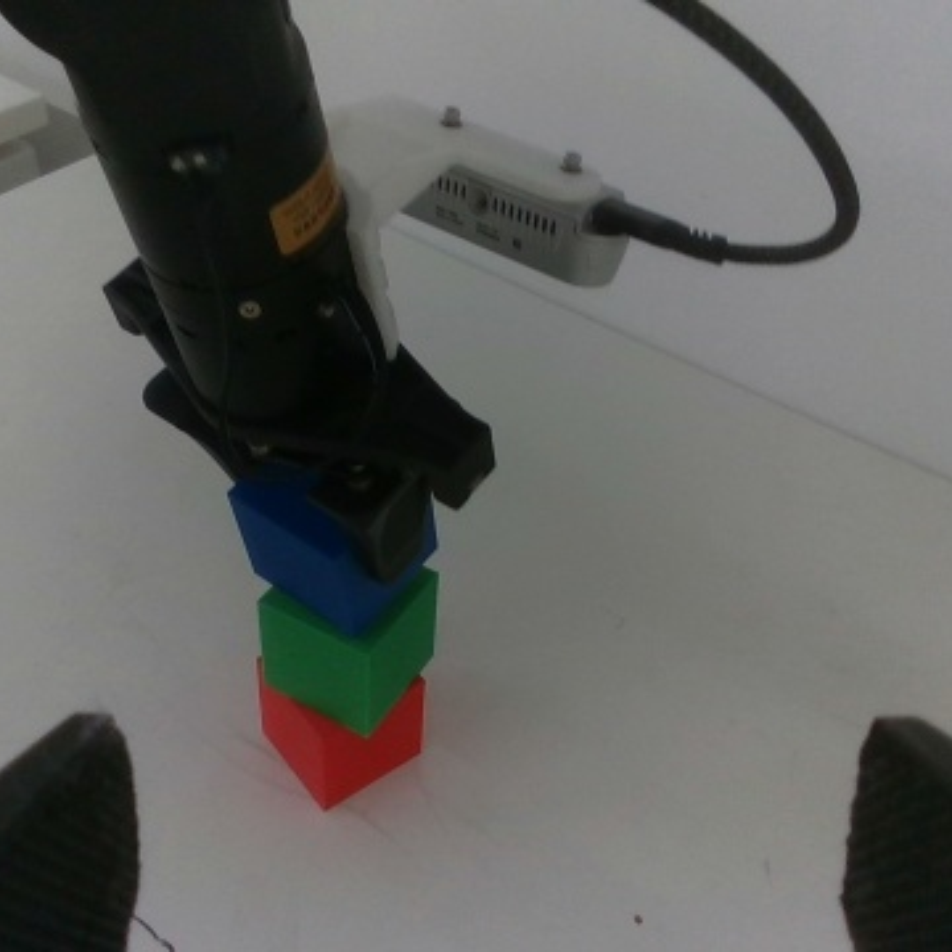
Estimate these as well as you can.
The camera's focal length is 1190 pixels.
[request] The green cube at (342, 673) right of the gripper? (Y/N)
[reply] N
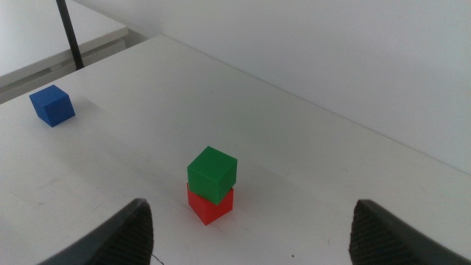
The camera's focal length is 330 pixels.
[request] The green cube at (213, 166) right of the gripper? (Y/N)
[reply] N
